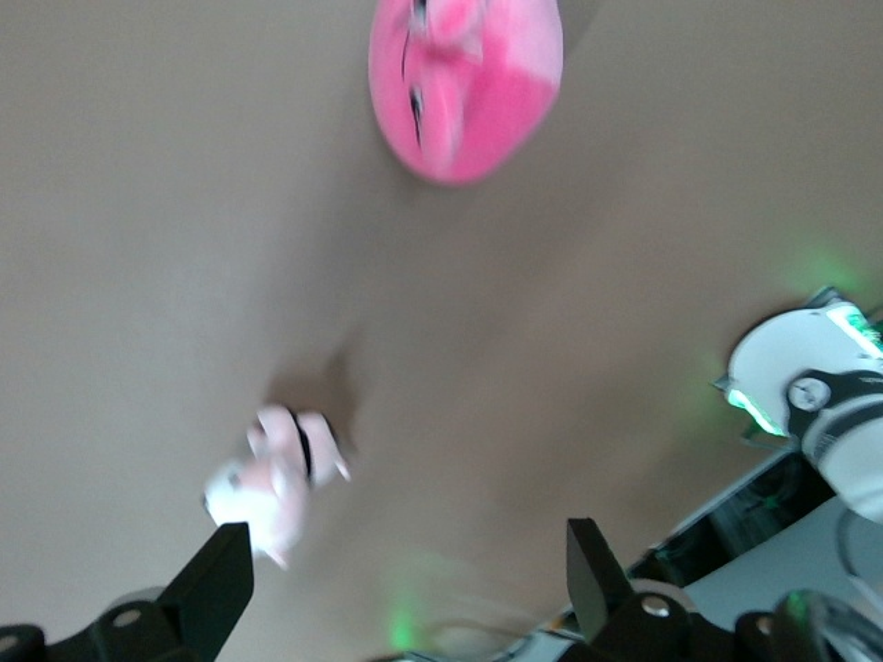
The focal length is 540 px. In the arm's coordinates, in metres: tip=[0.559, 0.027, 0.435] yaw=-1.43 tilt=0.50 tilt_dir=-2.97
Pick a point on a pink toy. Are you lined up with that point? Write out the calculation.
Pink toy: at (464, 72)
Spot straight below the gripper: (418, 162)
Offset right in the picture ≈ 0.033 m
Offset up in the picture ≈ 0.080 m
Picture right, in the arm's axes = (cos(yaw), sin(yaw)) = (cos(-1.43), sin(-1.43)) = (0.140, -0.990)
Picture up, in the arm's axes = (-sin(yaw), cos(yaw)) = (0.990, 0.140)
Move = offset right * picture right + offset up * picture up = 0.033 * (0.140, -0.990) + 0.080 * (0.990, 0.140) = (0.084, -0.021) m
Target = tip + move = (0.559, 0.027) + (0.084, -0.021) = (0.643, 0.006) m
Length of the move = sqrt(0.084^2 + (-0.021)^2) = 0.087 m
Lined up (within 0.02 m)? 0.087 >= 0.02, so no
